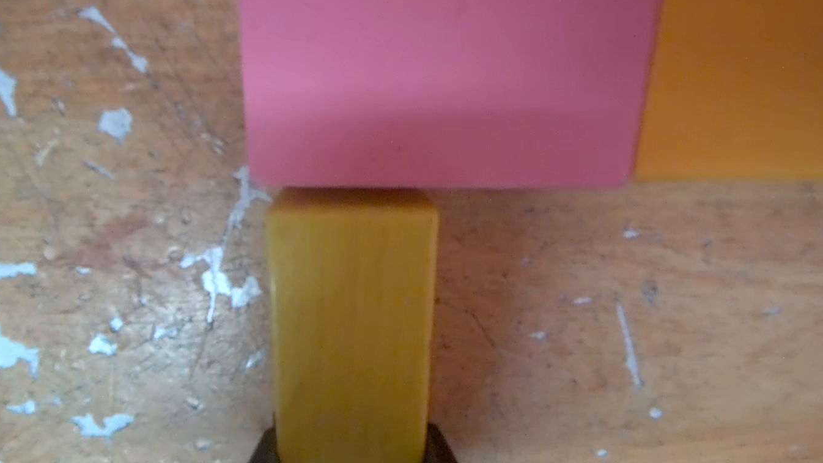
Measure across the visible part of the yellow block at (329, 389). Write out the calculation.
Physical size ≈ 2.8 cm
Opposite edges: (276, 389), (427, 389)
Size in pixels = 427 - 276 = 151 px
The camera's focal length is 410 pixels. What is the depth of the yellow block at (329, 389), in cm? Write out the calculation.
Depth = focal length * physical size / size in pixels = 410 * 2.8 / 151 = 7.6 cm
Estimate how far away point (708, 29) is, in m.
0.061
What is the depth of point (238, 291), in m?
0.091
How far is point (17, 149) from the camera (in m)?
0.083
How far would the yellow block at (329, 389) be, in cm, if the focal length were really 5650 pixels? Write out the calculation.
Depth = focal length * physical size / size in pixels = 5650 * 2.8 / 151 = 104.8 cm
